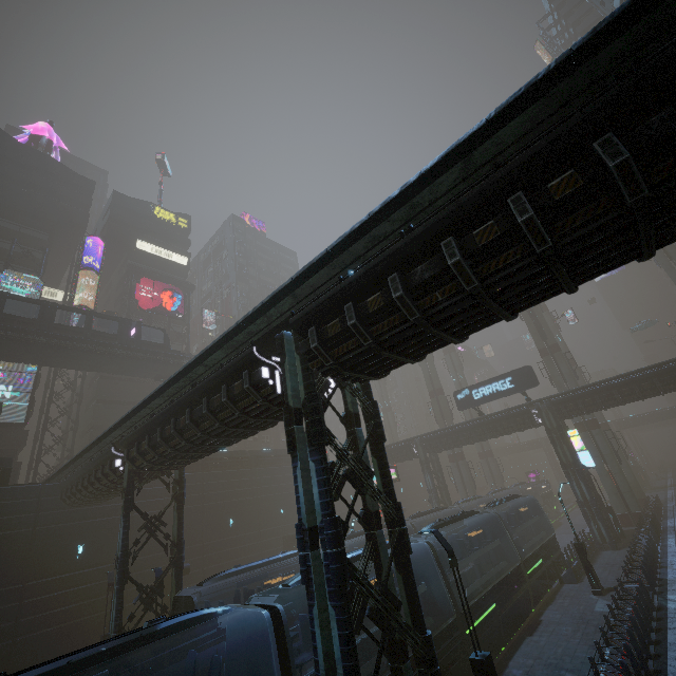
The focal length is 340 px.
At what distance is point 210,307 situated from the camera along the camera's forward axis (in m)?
65.3

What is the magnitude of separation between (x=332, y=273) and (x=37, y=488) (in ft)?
95.3

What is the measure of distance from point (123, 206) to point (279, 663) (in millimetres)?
60139

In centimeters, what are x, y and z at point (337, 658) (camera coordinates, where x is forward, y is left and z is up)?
(693, 1, -657)

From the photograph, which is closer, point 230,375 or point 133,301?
point 230,375

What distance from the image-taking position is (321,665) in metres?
7.14

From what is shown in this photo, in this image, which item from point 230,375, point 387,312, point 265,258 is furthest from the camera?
point 265,258

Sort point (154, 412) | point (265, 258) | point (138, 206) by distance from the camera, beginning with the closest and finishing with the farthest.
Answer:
point (154, 412) → point (138, 206) → point (265, 258)

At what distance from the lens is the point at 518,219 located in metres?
5.77

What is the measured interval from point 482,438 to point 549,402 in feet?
24.1

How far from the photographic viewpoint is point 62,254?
49344 mm

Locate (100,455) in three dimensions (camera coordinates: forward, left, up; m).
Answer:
(19.00, 13.33, -6.62)

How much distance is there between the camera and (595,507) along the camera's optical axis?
27328 millimetres

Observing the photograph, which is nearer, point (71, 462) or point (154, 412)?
point (154, 412)

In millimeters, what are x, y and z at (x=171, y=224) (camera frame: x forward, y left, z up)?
(56656, 27885, 19033)

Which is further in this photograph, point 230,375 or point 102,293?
point 102,293

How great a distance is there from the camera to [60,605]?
73.8 ft

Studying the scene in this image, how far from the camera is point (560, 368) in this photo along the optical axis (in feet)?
128

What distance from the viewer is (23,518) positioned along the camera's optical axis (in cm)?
2295

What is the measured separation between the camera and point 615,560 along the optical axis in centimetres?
2381

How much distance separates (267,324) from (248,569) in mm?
12871

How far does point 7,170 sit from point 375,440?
57.6m

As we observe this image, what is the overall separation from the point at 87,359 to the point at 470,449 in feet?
249
